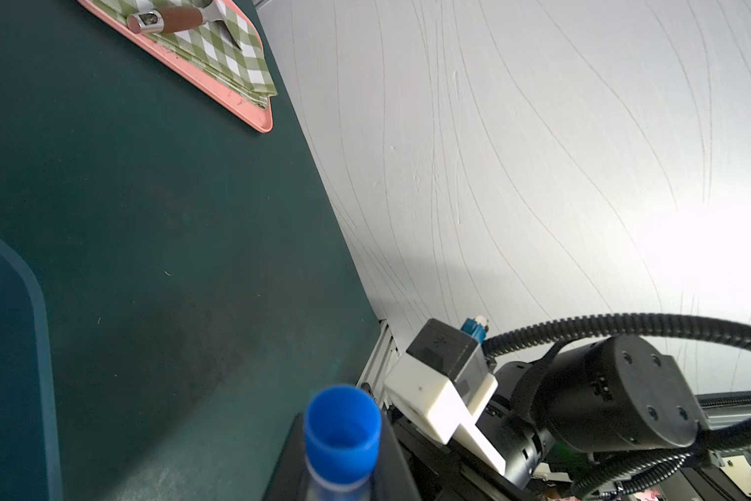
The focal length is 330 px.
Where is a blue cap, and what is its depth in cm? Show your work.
Position in the image: (347, 402)
Opposite edges: (304, 435), (379, 435)
Span in pixels = 379 − 304 = 75 px
True span ≈ 1.5 cm
Distance = focal length × true span ÷ span in pixels = 330 × 1.5 ÷ 75 = 6.6 cm
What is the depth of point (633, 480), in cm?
21.0
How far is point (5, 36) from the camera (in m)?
0.26
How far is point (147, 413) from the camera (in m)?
0.27
